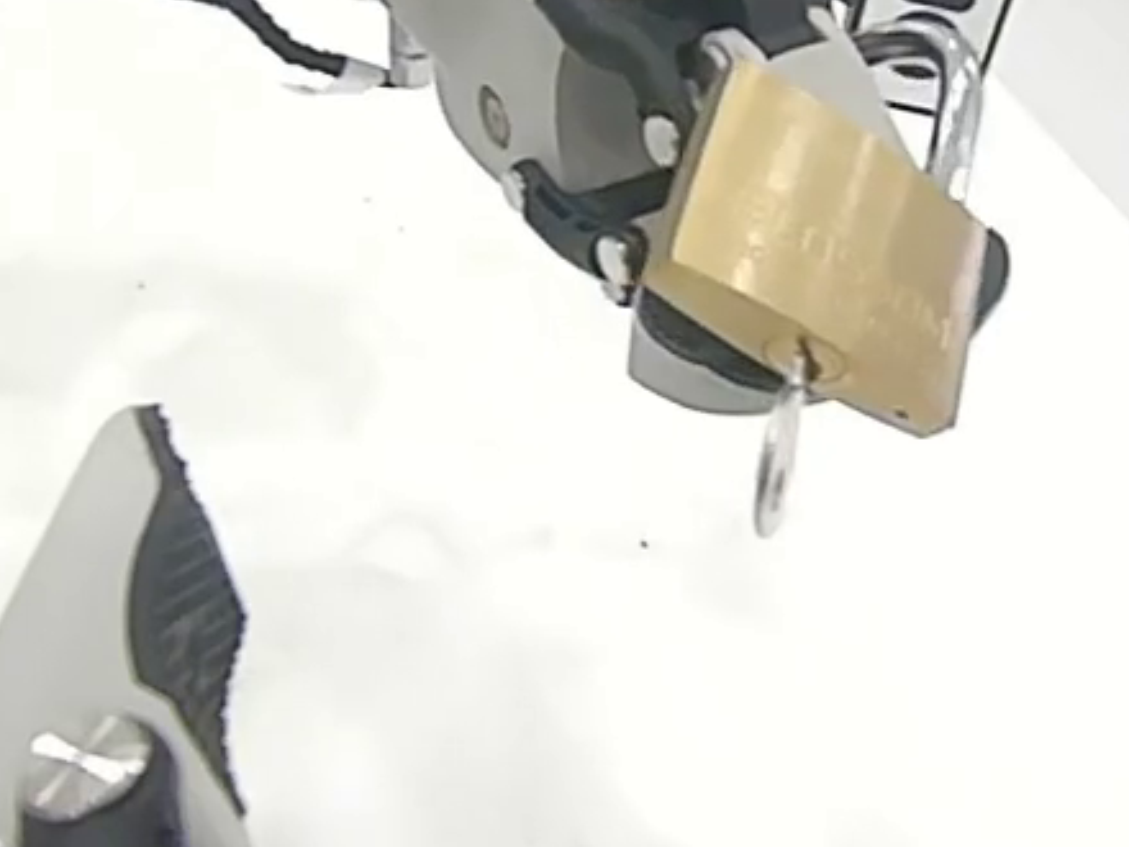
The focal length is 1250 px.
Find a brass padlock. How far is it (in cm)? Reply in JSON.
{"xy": [799, 232], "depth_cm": 15.3}
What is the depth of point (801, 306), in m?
0.15
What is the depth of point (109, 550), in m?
0.10
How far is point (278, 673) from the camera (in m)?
0.37
